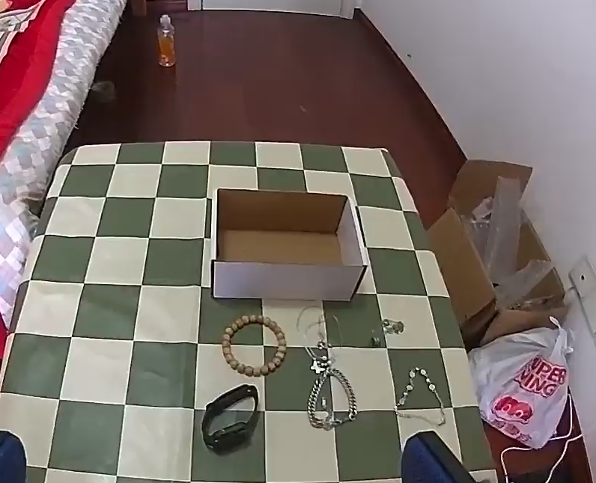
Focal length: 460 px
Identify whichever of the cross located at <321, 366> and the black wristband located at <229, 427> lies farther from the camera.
cross
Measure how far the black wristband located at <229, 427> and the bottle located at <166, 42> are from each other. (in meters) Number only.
1.73
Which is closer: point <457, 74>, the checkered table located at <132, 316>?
checkered table located at <132, 316>
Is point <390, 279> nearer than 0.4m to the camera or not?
no
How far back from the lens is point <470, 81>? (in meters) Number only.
1.45
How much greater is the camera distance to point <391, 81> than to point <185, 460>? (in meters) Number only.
1.59
